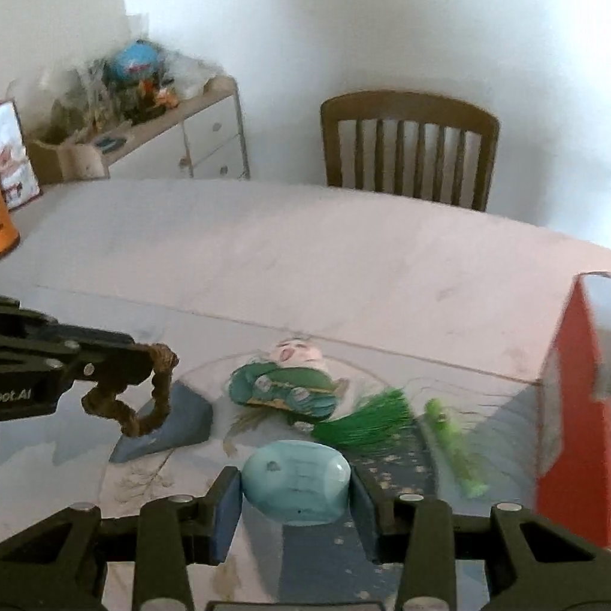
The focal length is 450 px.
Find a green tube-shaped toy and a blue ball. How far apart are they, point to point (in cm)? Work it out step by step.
Green tube-shaped toy: at (453, 448), depth ≈ 29.9 cm
Blue ball: at (297, 481), depth ≈ 13.6 cm
Offset in the image plane ≈ 11.2 cm
Depth offset = 29.9 − 13.6 = 16.3 cm
Total distance = √(offset in the image plane² + depth offset²) = √(11.2² + 16.3²) = 19.8 cm
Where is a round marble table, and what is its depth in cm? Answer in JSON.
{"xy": [300, 259], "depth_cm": 49.6}
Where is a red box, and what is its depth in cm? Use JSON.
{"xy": [575, 427], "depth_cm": 23.3}
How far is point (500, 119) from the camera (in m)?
0.973
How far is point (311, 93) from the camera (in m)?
1.104
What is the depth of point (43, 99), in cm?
81.2
